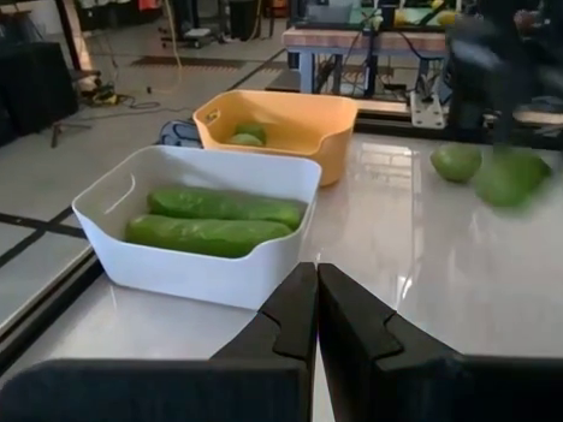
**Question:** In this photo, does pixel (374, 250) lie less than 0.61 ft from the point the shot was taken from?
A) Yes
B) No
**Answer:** B

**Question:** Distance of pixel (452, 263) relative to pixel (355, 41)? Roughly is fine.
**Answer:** 5 ft

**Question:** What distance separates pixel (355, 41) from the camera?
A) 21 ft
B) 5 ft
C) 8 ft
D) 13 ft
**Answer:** B

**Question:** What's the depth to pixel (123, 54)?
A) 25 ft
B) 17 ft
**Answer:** B

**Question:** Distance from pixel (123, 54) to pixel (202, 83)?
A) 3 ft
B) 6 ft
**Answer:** B

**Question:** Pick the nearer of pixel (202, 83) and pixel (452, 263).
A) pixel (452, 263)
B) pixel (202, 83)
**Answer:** A

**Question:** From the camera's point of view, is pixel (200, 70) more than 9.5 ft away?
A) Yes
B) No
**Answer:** A

